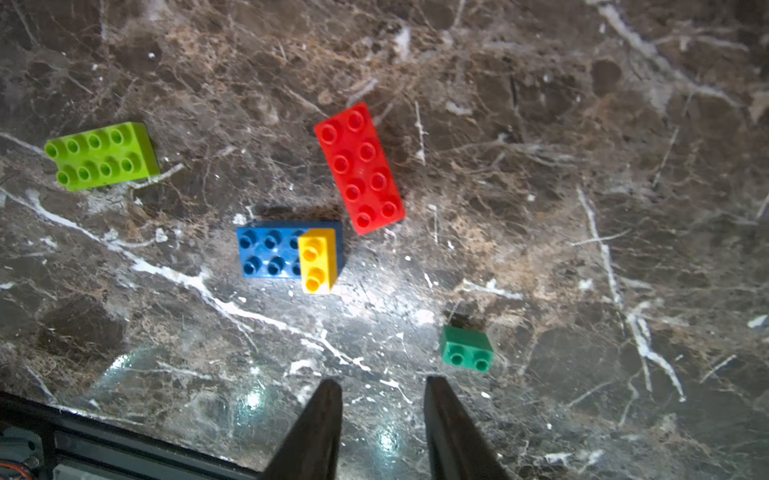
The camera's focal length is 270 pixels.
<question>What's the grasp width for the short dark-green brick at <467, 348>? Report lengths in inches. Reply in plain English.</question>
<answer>The span of the short dark-green brick at <467, 348> from edge to edge is 1.4 in.</answer>
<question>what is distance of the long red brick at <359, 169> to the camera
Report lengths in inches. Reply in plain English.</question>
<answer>From the viewpoint of this photo, the long red brick at <359, 169> is 6.1 in away.</answer>
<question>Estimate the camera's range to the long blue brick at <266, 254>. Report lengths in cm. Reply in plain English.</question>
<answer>The long blue brick at <266, 254> is at a depth of 17.3 cm.</answer>
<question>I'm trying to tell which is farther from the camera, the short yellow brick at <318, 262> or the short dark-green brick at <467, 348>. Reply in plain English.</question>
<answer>When the short yellow brick at <318, 262> and the short dark-green brick at <467, 348> are compared by camera distance, the farther is the short dark-green brick.</answer>
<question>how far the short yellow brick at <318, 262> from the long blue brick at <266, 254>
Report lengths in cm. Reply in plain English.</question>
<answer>From the short yellow brick at <318, 262> to the long blue brick at <266, 254> it is 4.5 cm.</answer>
